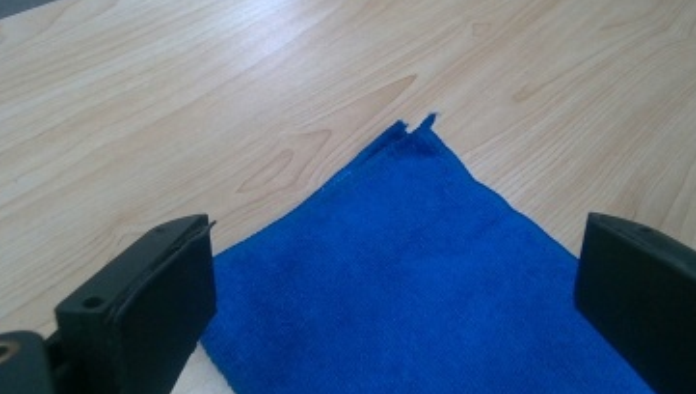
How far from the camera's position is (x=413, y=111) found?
9.74 inches

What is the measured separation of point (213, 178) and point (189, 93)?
0.199 ft

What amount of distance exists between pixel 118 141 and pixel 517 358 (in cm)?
21.7

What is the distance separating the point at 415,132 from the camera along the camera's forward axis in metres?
0.231

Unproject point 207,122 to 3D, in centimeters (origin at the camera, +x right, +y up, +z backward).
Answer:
(-7.6, 4.0, -22.8)

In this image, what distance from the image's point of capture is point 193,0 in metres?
0.281

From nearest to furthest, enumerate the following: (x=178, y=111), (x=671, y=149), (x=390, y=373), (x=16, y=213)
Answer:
(x=390, y=373), (x=16, y=213), (x=178, y=111), (x=671, y=149)

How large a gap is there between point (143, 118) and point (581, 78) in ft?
0.895

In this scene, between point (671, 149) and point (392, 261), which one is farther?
point (671, 149)

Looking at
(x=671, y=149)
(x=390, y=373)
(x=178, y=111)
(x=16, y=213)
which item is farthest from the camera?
(x=671, y=149)

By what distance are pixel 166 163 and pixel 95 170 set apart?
0.033 metres

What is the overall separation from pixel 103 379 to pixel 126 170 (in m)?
0.168

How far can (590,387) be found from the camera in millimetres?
171

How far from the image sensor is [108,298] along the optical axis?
62 mm

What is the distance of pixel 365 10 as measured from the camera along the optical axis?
11.56 inches

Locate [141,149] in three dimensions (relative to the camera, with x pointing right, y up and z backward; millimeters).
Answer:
(-106, 24, -215)

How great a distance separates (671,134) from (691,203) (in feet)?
0.171

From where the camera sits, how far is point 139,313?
6.6 centimetres

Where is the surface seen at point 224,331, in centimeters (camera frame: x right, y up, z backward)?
(-5.0, -5.5, -16.9)

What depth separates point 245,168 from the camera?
0.705 ft

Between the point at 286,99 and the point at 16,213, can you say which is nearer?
the point at 16,213

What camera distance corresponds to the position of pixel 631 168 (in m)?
0.241

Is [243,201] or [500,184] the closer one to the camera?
[243,201]
